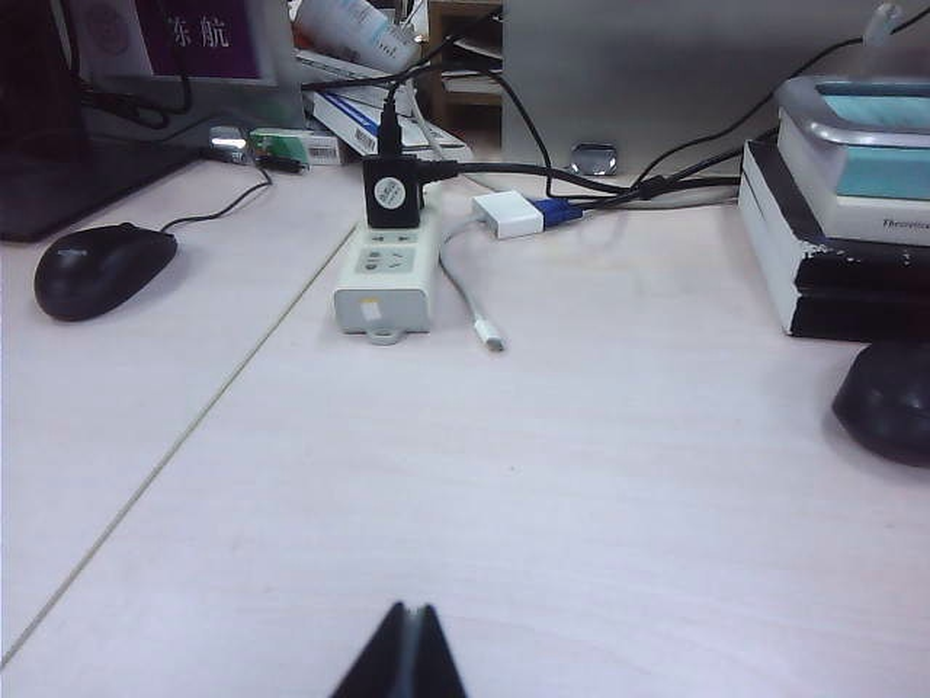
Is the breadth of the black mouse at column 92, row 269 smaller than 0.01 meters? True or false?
false
